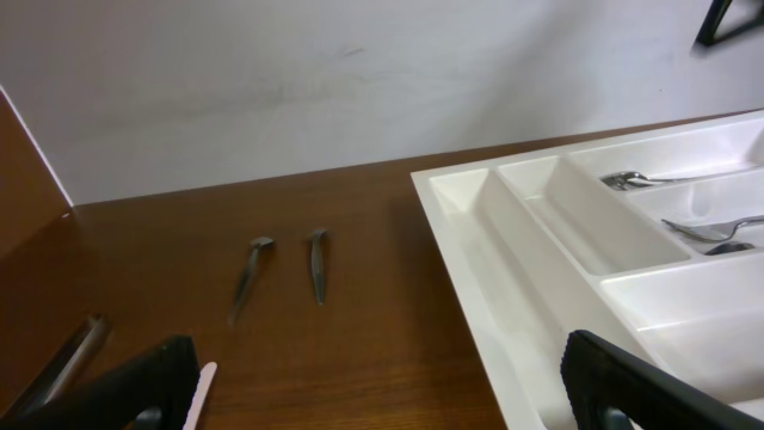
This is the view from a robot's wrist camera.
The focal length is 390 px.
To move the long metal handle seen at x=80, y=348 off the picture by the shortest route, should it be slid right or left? left
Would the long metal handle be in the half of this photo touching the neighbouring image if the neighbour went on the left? yes
